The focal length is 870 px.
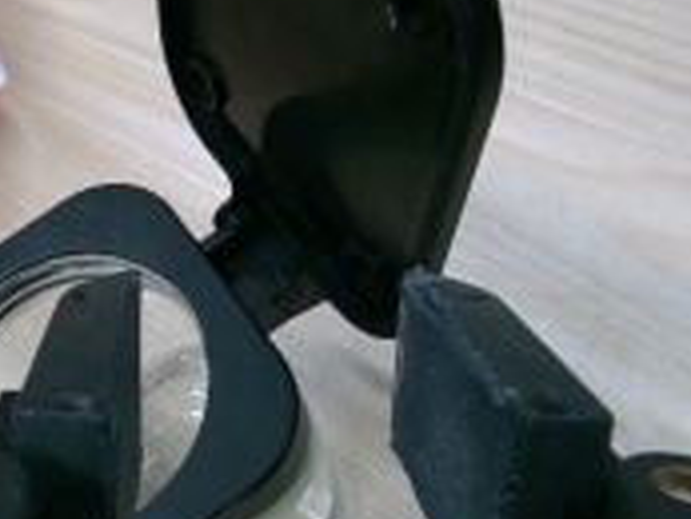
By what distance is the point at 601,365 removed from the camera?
0.231m

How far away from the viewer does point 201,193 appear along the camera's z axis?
0.269 m

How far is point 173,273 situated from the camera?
16.2 cm

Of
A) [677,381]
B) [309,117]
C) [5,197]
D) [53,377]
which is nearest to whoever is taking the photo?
[53,377]

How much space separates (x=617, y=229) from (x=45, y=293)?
0.504 ft

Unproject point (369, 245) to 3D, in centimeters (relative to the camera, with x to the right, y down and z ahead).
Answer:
(0.3, -0.2, 13.3)

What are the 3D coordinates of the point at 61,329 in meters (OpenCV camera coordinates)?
(-0.029, 0.007, 0.086)

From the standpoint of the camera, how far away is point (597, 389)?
0.749ft

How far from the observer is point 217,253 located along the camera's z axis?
0.540ft

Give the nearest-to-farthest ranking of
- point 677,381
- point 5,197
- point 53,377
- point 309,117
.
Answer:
point 53,377 → point 309,117 → point 677,381 → point 5,197

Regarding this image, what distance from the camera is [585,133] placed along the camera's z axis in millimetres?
263

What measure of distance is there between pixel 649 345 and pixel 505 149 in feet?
0.226

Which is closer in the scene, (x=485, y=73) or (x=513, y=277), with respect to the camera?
(x=485, y=73)

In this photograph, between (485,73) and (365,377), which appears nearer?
(485,73)

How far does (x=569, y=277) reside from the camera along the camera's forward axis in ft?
0.798

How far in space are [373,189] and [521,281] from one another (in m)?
0.127

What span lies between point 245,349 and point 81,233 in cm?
4.3

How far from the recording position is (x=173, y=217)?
16.7 cm

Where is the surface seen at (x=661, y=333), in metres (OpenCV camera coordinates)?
(0.077, 0.019, 0.233)

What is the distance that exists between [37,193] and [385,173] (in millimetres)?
190

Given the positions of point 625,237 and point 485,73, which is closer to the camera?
point 485,73

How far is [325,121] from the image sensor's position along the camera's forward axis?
0.418 feet

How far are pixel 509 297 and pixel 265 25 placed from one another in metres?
0.133
